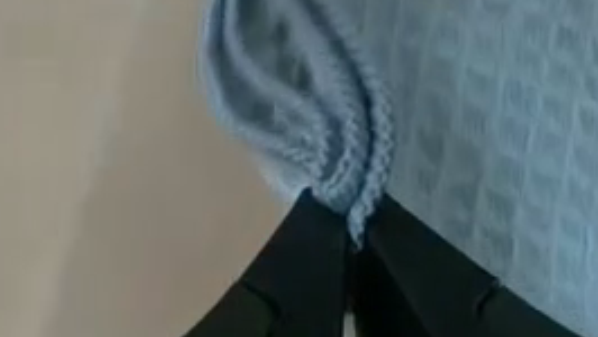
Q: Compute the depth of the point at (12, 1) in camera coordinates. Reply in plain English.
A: That's 5.4in.
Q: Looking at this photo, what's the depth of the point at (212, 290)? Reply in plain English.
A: I'd estimate 5.8in.
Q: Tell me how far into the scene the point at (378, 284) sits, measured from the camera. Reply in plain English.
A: Its depth is about 3.3in.
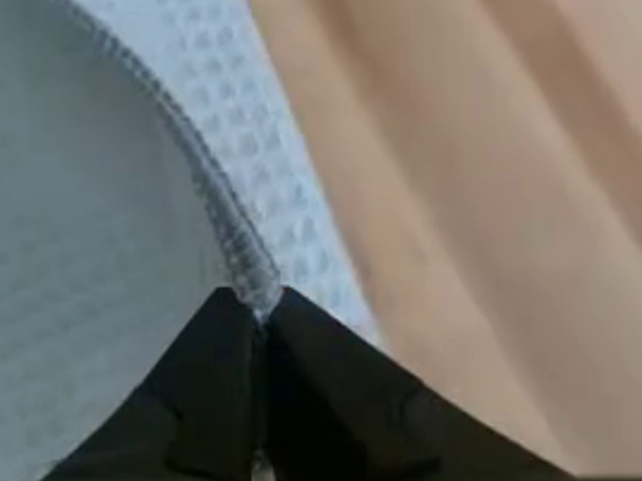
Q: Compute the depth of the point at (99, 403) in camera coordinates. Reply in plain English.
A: That's 7.3in.
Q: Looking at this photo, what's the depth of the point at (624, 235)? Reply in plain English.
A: I'd estimate 8.3in.
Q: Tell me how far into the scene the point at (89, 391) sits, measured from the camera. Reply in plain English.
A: Its depth is about 7.3in.
